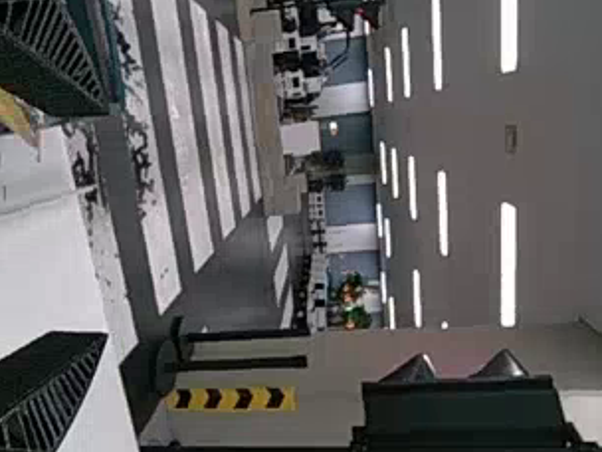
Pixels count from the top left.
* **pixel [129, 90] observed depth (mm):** 2402
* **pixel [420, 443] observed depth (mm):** 1679
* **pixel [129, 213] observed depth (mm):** 2288
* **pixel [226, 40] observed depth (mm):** 5050
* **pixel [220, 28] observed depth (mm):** 4796
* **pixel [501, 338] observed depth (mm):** 2929
